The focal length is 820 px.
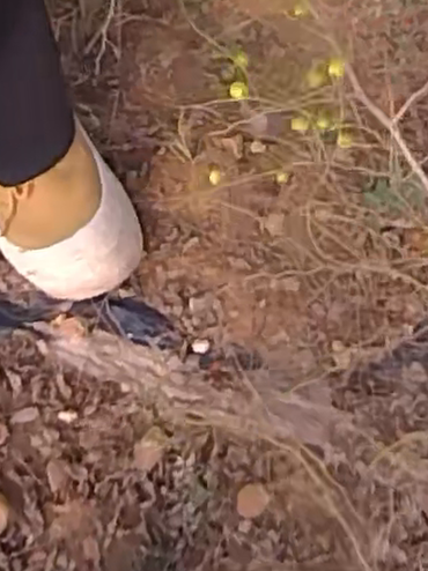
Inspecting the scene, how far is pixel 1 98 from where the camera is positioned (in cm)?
63.8

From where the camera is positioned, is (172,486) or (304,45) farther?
(304,45)

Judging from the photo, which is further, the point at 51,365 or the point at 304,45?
the point at 304,45

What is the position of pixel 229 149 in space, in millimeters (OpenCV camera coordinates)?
(14, -120, 716)

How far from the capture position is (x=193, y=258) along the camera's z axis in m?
0.683

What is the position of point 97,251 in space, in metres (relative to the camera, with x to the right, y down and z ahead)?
(-0.091, -0.028, 0.649)

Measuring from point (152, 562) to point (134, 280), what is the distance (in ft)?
0.704

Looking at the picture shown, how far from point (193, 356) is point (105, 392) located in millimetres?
74

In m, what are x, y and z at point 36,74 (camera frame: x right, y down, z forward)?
(-0.140, -0.167, 0.641)

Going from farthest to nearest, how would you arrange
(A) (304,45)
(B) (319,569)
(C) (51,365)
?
(A) (304,45) → (C) (51,365) → (B) (319,569)

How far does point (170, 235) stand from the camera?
2.278 ft

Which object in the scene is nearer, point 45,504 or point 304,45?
point 45,504

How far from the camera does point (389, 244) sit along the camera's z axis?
0.659 metres

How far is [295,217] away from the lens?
690 millimetres

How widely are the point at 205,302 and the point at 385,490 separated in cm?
19.8

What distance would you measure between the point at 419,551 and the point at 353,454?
3.03 inches

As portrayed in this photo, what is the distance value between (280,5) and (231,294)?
0.297 m

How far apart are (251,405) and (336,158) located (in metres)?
0.223

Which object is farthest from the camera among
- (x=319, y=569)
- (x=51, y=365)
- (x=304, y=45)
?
(x=304, y=45)

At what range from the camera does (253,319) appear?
26.15 inches

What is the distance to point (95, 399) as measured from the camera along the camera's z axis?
65.7 cm

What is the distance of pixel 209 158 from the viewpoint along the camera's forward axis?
712 millimetres

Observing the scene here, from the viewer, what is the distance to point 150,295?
68.0 centimetres
